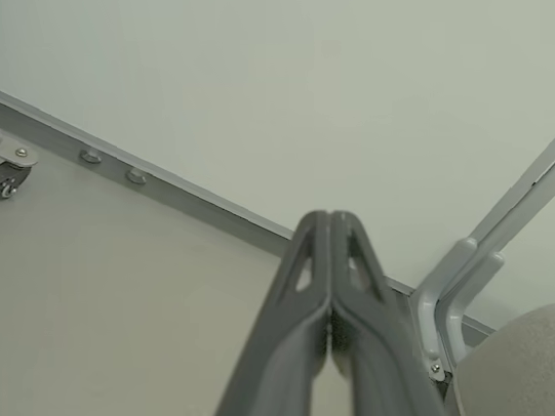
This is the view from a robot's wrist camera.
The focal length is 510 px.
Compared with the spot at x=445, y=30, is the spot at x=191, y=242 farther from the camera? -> yes
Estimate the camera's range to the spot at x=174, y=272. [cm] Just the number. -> 83.4
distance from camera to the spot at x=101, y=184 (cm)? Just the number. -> 91.3
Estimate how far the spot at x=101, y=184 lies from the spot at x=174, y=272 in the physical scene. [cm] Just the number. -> 22.1
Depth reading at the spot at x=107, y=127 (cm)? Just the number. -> 85.5
